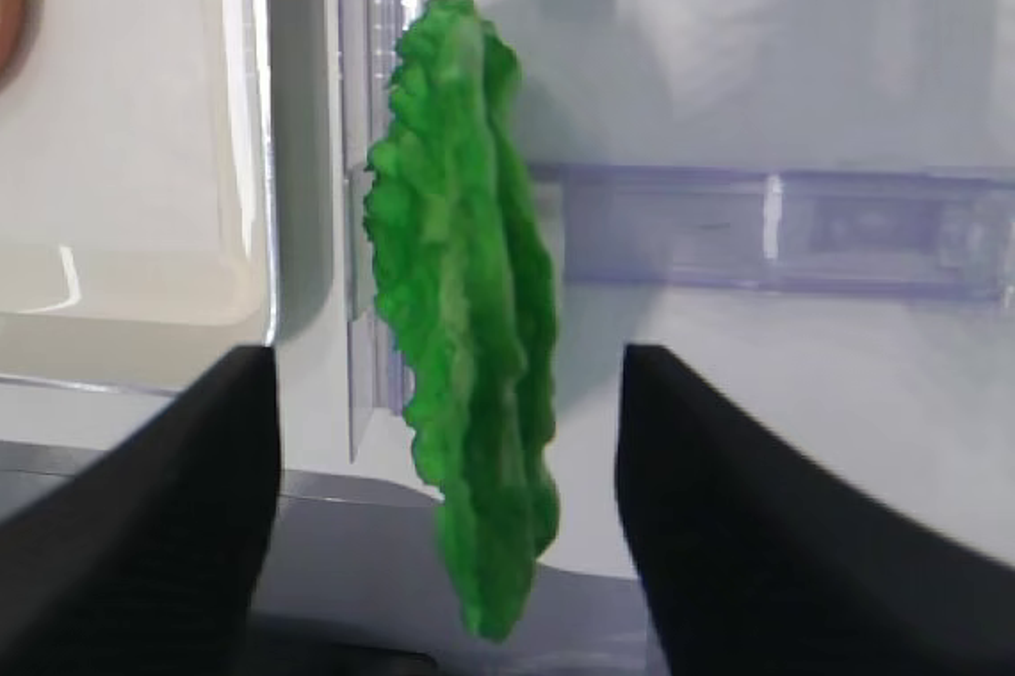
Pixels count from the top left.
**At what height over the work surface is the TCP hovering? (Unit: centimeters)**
The tips are 12.3 cm up.

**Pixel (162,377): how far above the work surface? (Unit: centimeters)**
It's 2.2 cm up.

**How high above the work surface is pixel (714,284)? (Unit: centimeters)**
It's 0.0 cm up.

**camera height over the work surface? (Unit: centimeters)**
The camera is at 23.1 cm.

